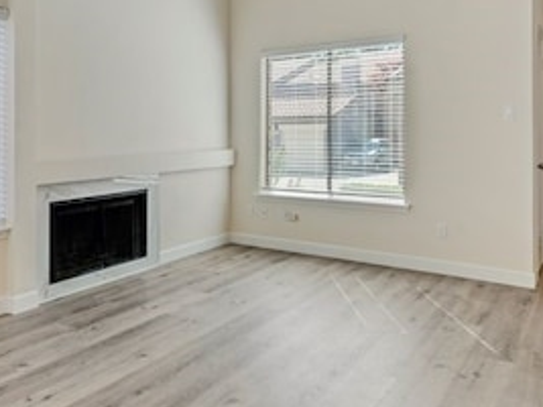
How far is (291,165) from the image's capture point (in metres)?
5.63

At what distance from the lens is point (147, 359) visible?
3078 millimetres

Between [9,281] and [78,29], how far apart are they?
6.23 feet

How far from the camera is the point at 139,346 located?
3.23 meters

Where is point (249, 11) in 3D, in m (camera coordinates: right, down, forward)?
(-0.25, -2.04, 5.58)

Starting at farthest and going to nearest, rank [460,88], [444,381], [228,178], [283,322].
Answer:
[228,178] → [460,88] → [283,322] → [444,381]

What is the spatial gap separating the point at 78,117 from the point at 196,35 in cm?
170

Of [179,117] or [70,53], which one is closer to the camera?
[70,53]

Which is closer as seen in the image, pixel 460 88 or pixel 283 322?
pixel 283 322

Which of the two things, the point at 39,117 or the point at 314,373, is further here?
the point at 39,117

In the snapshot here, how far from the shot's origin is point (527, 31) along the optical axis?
4.25m

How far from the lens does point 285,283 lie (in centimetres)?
455

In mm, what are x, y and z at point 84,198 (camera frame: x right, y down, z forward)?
(-1457, -55, 4193)

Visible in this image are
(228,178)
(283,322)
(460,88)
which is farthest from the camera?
(228,178)

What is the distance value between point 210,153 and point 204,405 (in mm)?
3232

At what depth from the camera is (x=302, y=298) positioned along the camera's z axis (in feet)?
13.8

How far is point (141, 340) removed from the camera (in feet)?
10.9

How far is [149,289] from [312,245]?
1819mm

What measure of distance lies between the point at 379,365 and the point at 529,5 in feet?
9.73

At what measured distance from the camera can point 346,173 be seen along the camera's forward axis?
531 cm

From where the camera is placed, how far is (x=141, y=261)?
4.77 metres

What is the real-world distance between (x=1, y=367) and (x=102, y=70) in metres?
2.33

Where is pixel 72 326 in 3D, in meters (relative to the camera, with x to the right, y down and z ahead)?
(-1.27, 0.75, 3.51)
